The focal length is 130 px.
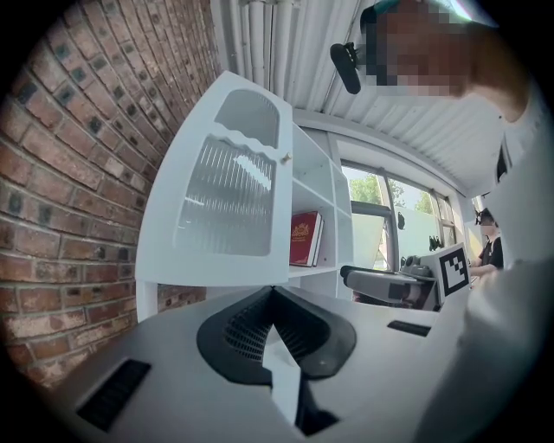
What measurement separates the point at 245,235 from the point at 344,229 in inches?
30.01

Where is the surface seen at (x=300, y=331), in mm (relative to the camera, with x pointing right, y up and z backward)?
(15, -71, -68)

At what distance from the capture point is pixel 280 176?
0.334 meters

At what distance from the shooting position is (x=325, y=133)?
136.4cm

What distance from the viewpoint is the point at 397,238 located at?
138.2 centimetres

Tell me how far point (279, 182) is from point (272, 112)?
0.293m

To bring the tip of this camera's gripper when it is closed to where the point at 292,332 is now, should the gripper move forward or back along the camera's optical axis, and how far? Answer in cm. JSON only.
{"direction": "back", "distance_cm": 3.5}

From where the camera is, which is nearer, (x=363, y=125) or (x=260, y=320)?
(x=260, y=320)

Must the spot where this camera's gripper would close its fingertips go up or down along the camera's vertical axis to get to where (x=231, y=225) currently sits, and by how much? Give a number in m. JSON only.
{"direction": "up", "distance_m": 0.044}

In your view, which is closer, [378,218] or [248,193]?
[248,193]

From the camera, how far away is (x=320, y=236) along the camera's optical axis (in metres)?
0.633

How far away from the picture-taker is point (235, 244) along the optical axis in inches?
10.03

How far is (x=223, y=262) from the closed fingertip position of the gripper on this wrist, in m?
0.154

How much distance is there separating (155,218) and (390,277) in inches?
13.59

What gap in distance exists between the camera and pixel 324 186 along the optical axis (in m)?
0.724

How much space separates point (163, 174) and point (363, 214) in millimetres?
1864

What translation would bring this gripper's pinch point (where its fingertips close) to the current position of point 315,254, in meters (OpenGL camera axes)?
(0.171, -0.103, -0.465)

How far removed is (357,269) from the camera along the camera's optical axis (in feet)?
0.518

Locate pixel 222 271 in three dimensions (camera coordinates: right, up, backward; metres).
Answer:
(-0.097, -0.091, -0.217)

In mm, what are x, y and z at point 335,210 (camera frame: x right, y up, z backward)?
(312, 54, -656)

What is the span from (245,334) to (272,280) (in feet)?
0.681

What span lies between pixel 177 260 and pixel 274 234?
197 millimetres

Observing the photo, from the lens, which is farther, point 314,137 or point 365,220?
point 365,220

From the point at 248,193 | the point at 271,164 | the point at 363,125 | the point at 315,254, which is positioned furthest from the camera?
the point at 363,125

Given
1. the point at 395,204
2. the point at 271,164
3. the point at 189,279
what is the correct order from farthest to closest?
the point at 395,204, the point at 271,164, the point at 189,279

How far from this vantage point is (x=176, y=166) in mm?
196

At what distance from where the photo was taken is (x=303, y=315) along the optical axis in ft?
0.224
